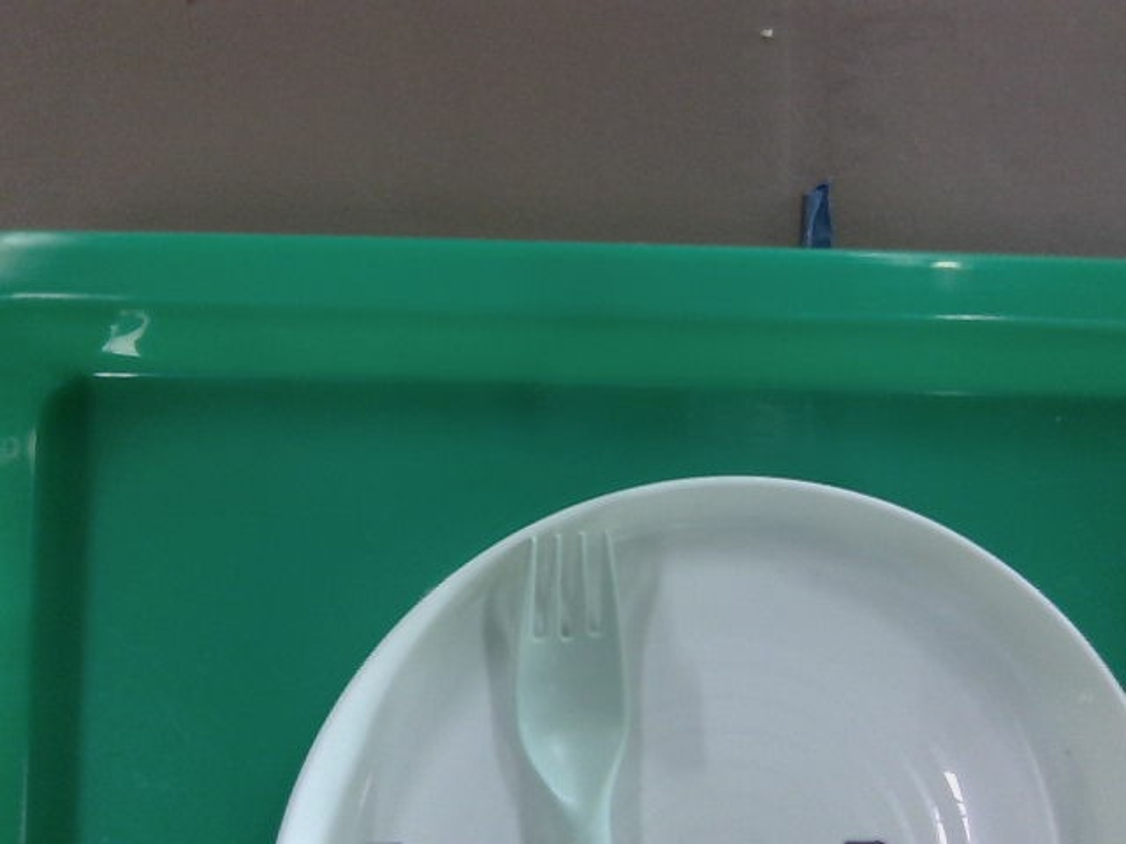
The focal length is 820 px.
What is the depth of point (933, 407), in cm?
18.9
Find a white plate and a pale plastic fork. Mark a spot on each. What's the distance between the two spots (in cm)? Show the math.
White plate: pixel (850, 677), depth ≈ 18.1 cm
Pale plastic fork: pixel (572, 716), depth ≈ 17.7 cm
Gap in the image plane ≈ 6.2 cm
Depth gap = 18.1 − 17.7 = 0.4 cm
Straight-line distance = √(gap in the image plane² + depth gap²) = √(6.2² + 0.4²) = 6.2 cm
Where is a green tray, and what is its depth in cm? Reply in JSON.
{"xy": [264, 435], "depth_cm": 18.4}
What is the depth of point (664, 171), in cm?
19.2
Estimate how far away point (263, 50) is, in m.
0.190
